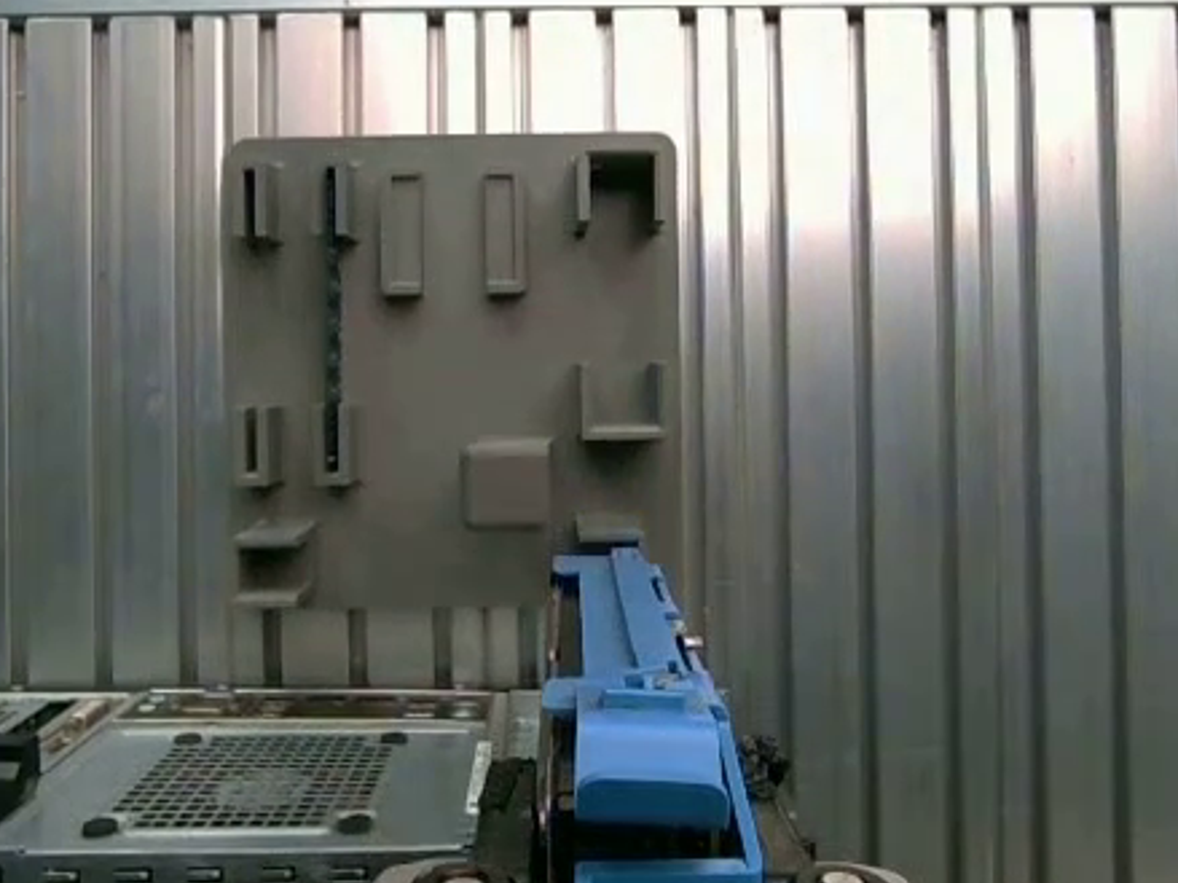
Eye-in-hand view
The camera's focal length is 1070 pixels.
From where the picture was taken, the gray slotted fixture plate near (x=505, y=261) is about 48 centimeters away.
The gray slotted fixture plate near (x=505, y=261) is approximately 21 centimeters in width.
